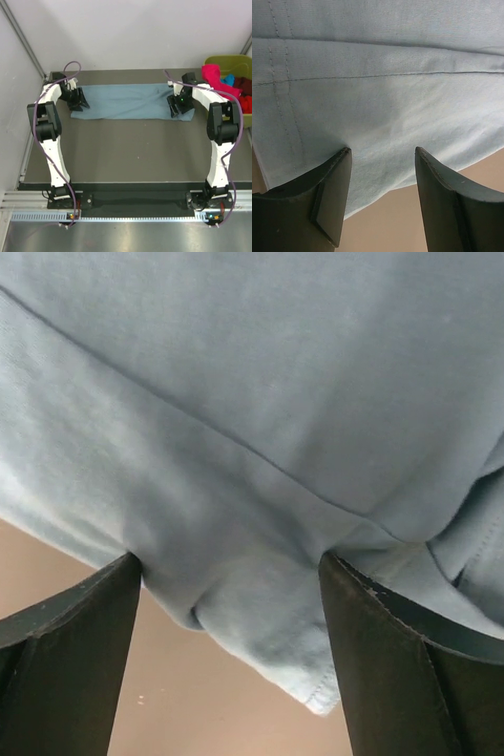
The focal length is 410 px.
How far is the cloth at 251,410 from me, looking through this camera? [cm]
12.2 cm

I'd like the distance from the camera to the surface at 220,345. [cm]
11.4 cm

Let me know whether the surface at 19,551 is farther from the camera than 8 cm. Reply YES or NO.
YES

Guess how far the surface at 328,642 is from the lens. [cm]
15.9 cm

